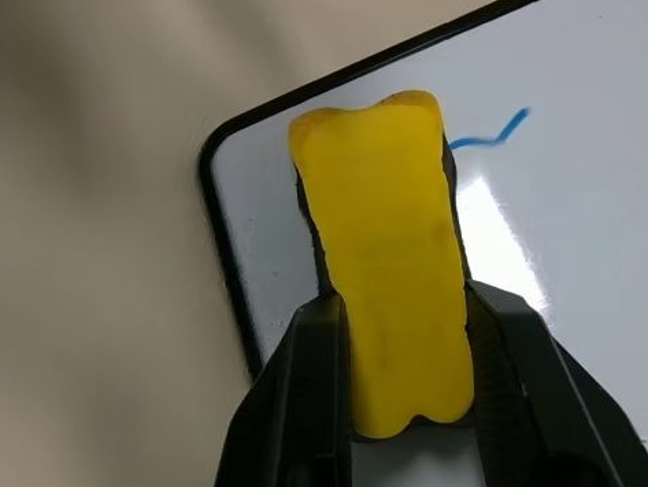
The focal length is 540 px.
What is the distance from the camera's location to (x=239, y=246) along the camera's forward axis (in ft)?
0.399

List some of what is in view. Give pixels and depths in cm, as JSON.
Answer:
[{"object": "short blue stroke", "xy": [515, 122], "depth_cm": 11.8}]

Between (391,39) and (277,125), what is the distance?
3.6 centimetres

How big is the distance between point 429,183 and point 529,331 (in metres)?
0.034

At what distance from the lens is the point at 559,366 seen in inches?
2.71

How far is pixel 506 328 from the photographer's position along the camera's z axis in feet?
0.247

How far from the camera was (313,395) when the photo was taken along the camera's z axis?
0.226ft

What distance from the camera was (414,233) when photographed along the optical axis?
0.095 metres

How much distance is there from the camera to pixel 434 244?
9.5cm

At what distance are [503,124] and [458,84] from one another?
0.046ft

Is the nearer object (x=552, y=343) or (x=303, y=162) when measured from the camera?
(x=552, y=343)

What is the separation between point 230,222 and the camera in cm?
12.4

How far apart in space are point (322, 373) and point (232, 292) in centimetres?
5.3

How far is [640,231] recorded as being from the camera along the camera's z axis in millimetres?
107

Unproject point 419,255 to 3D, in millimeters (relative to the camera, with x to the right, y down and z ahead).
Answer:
(17, 2, 94)

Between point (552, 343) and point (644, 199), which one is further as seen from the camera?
point (644, 199)

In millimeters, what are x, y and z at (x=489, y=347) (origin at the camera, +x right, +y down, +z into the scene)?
(25, 16, 80)
